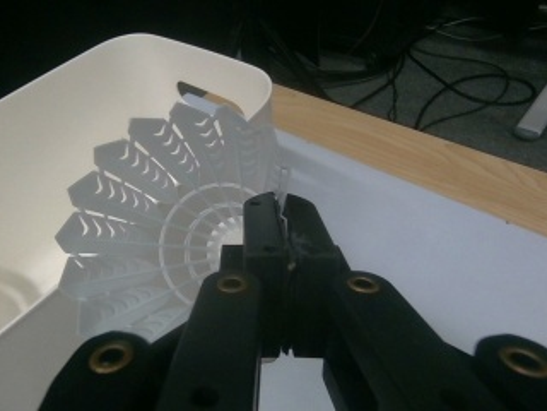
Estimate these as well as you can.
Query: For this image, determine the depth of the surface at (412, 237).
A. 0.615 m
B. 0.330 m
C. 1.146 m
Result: B
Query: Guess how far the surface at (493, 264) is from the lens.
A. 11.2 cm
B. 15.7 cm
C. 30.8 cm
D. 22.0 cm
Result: C
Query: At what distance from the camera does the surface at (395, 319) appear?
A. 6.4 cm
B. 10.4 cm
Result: A
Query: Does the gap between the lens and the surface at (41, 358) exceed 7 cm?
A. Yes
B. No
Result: A
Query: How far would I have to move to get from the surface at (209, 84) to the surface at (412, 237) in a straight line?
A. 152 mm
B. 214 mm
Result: B
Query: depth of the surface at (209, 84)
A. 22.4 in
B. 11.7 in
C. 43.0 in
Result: B
